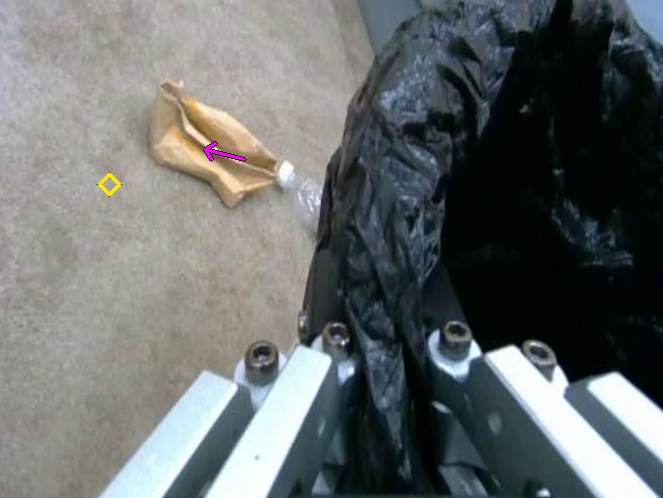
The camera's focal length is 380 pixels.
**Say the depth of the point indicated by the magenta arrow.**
54.0 centimeters

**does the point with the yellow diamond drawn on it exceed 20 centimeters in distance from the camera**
yes

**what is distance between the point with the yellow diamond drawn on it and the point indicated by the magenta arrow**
12.6 centimeters

